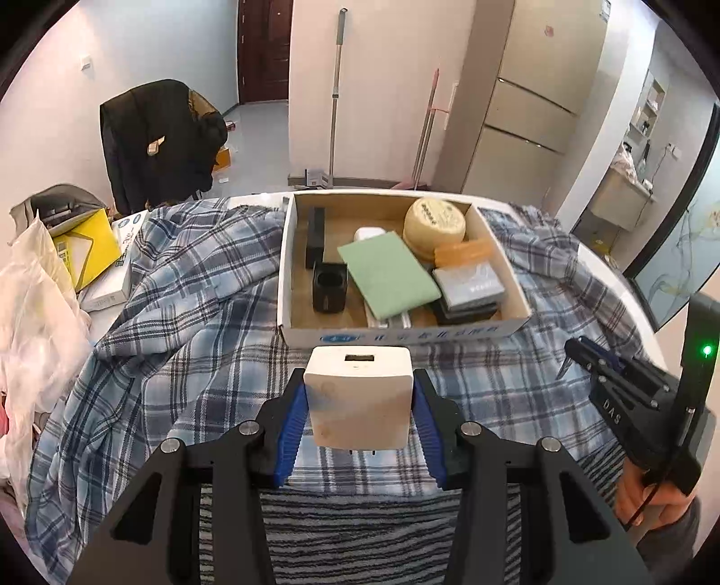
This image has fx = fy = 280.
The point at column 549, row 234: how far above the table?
0.017 metres.
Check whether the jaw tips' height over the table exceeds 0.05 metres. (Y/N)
Y.
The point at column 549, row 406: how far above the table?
0.000 metres.
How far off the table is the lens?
0.220 metres.
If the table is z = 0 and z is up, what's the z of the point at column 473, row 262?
0.035 metres.
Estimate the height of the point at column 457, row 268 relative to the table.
0.028 metres.
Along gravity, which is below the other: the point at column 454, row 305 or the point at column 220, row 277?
The point at column 220, row 277.
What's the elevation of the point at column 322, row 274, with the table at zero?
0.029 metres.
